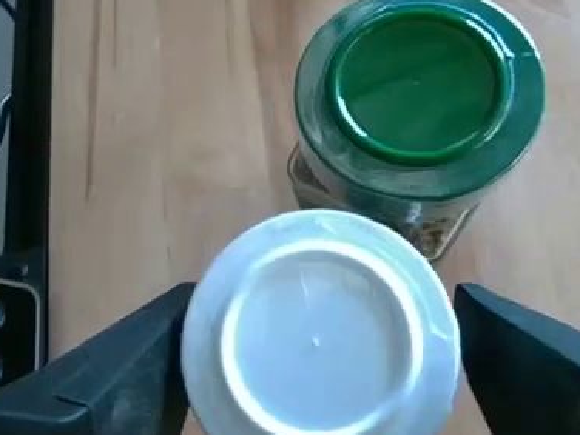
Please give distance of the green-lidded jar at pixel x=420, y=85 from the white-lidded jar at pixel x=318, y=343.
[A] 219 mm
[B] 460 mm
[C] 104 mm
[D] 50 mm
Answer:
D
Camera distance of the surface at x=579, y=364?
[A] 68 mm
[B] 32 mm
[C] 15 mm
Answer:
A
Along the viewing direction, how far away is the green-lidded jar at pixel x=420, y=85?
[A] 323 mm
[B] 91 mm
[C] 608 mm
[D] 172 mm
Answer:
B
